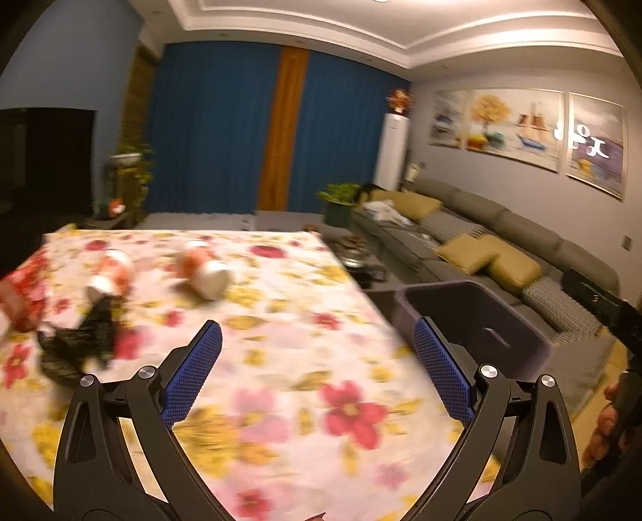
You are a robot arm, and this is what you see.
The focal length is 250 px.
<question>How far away from the viewer does pixel <189, 174> sit? I need it in centimeters.</question>
<answer>269 cm</answer>
<question>So how far away from us is pixel <410, 441> in this picture? I need it in centimeters.</question>
<answer>17 cm</answer>
<question>What's the depth to pixel <335, 111>? I need it in centimeters.</question>
<answer>290 cm</answer>
<question>So how far away from us is pixel <202, 212> in this picture? I need it in centimeters.</question>
<answer>295 cm</answer>
